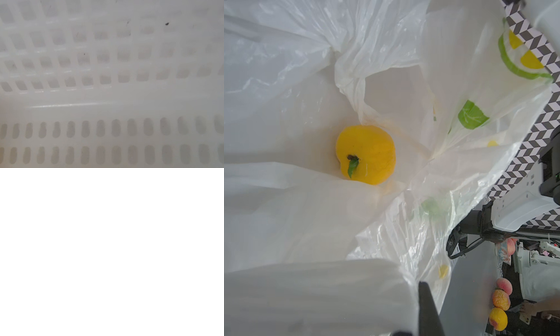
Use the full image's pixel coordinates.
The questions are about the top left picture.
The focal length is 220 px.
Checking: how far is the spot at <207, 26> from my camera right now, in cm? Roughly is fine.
about 12 cm
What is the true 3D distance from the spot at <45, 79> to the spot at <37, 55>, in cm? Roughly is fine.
about 2 cm
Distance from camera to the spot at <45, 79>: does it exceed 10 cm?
yes
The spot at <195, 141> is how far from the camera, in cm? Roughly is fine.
about 14 cm
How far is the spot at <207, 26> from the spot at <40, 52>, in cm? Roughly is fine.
about 8 cm
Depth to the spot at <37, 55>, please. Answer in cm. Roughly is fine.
about 12 cm
